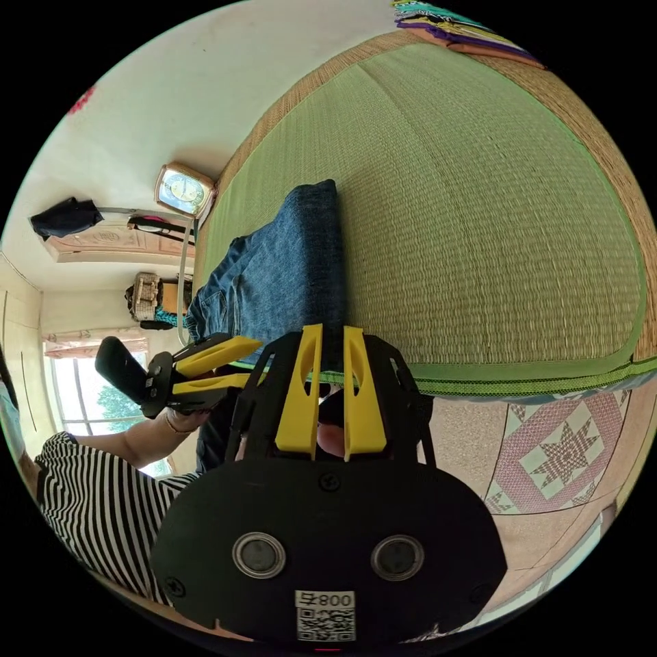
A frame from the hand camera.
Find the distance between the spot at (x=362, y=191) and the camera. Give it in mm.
219 mm.

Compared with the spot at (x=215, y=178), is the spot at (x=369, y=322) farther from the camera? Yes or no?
No.

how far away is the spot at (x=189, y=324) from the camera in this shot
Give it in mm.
720 mm.

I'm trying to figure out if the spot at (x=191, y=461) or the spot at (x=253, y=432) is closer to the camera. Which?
The spot at (x=253, y=432).

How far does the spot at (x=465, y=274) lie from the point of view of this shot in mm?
147 mm.

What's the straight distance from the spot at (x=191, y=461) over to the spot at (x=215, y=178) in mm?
4098 mm.

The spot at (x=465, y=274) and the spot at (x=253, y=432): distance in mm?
196 mm.

